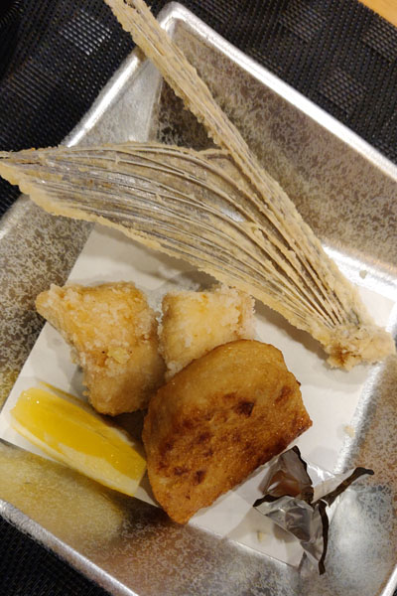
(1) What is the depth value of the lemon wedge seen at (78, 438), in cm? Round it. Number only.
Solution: 26
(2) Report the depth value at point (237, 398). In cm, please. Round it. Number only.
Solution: 24
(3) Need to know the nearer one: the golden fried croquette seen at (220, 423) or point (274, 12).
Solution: golden fried croquette seen at (220, 423)
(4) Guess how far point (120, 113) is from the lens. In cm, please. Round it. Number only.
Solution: 27
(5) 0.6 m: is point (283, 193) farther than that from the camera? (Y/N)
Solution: N.
